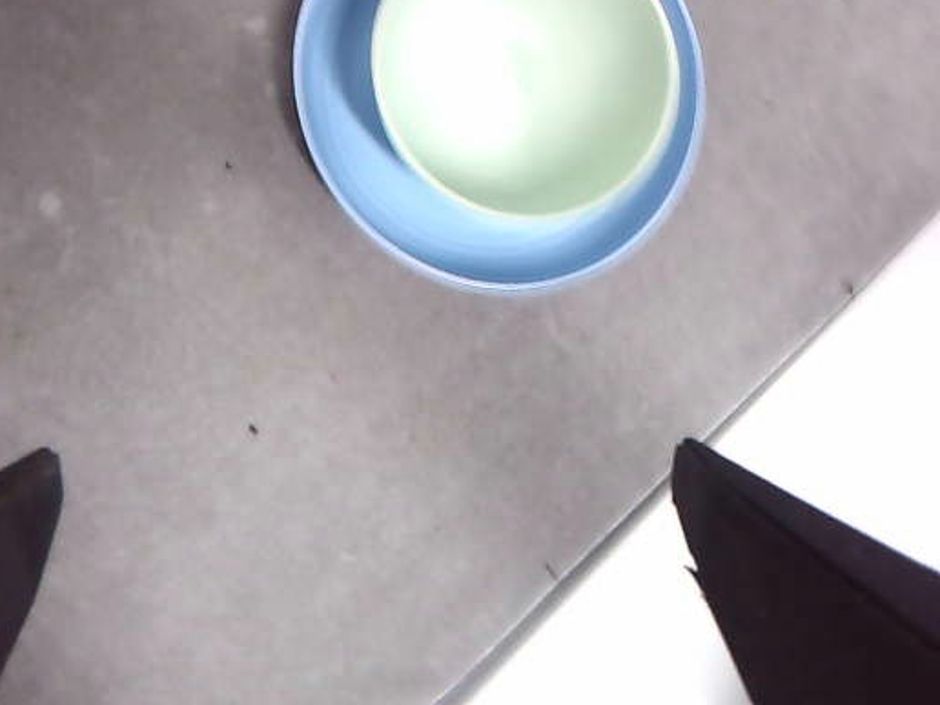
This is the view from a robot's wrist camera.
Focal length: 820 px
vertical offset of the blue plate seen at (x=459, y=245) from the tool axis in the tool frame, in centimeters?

5.7 centimetres down

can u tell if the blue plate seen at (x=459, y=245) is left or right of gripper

right

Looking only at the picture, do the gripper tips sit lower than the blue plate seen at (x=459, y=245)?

yes

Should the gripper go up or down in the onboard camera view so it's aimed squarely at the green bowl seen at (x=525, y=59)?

up

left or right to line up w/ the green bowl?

right

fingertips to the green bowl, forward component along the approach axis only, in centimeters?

31.4 centimetres

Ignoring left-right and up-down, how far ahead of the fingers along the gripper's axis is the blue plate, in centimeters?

27.1 centimetres

